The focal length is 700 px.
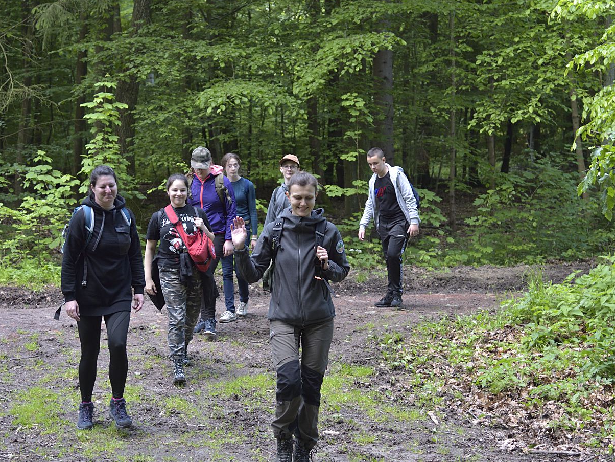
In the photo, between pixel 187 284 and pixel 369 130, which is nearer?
pixel 187 284

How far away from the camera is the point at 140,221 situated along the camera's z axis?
55.2 feet

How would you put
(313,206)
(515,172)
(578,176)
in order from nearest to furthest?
(313,206), (578,176), (515,172)

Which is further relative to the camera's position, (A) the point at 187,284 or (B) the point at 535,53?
(B) the point at 535,53

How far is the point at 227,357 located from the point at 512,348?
3.17m

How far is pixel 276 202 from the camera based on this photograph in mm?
8542

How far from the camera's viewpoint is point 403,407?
6.61 meters

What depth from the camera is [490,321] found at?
8684mm

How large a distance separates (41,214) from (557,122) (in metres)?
19.0

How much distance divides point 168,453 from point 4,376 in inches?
111

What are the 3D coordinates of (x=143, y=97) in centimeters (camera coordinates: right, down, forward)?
(-512, -415, 2196)

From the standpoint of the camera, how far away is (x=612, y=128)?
830 cm

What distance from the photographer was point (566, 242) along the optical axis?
16.4m

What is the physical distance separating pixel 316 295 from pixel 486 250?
39.8ft

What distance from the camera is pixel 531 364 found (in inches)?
276

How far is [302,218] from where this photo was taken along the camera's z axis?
4805 millimetres

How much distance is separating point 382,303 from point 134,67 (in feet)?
28.0

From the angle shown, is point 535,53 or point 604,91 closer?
point 604,91

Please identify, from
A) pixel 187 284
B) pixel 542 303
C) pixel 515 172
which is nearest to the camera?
pixel 187 284

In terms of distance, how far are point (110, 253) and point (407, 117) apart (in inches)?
602

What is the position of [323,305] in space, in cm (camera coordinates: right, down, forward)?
(11, 50, 474)

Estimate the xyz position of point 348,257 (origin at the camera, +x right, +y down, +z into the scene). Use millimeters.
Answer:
(870, 558, 15003)

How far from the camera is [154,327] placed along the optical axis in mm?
9302
